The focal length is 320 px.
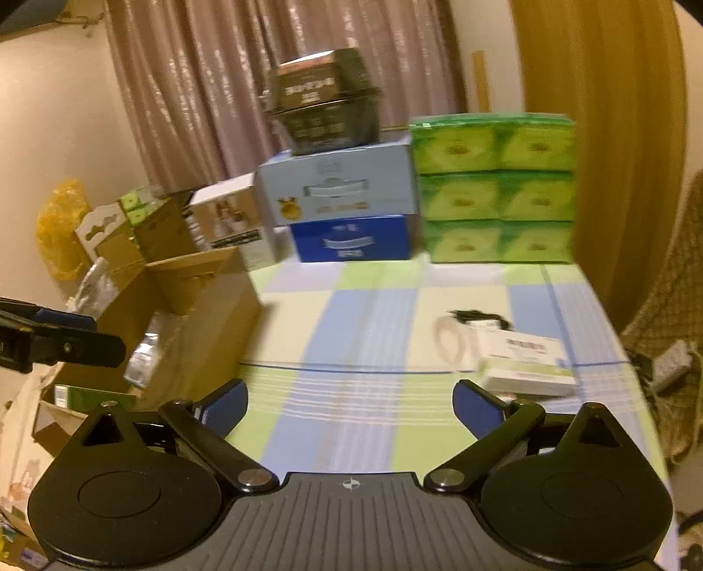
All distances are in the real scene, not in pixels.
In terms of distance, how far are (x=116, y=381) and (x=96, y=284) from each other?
833 mm

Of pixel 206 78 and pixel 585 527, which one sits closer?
pixel 585 527

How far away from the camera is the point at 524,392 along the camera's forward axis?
1.019ft

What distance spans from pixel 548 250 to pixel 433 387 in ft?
1.078

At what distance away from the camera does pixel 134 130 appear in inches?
57.97

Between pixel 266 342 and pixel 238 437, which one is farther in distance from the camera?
pixel 266 342

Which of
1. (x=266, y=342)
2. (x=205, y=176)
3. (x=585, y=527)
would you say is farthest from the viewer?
(x=205, y=176)

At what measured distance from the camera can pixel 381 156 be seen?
49.1cm

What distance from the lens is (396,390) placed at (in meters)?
0.384

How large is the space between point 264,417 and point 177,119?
179.5cm

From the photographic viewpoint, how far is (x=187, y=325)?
1.153 feet

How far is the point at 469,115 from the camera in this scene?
16.86 inches

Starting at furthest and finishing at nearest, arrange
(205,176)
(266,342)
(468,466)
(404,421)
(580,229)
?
(205,176) > (580,229) > (266,342) > (404,421) > (468,466)

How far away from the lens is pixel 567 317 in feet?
1.322

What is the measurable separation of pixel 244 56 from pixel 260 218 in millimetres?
1190

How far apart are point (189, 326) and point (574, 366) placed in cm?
47.4

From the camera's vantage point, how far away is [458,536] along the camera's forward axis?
0.042 m

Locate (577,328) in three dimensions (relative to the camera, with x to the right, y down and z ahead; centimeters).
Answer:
(31.9, 3.4, 38.2)

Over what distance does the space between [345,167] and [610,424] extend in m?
0.529

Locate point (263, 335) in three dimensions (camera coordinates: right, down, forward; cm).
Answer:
(-13.9, 5.0, 51.2)

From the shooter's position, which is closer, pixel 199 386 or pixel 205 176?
pixel 199 386

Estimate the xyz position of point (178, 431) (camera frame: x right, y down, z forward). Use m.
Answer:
(-0.044, 0.033, 0.071)

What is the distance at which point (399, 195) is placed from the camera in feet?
1.737
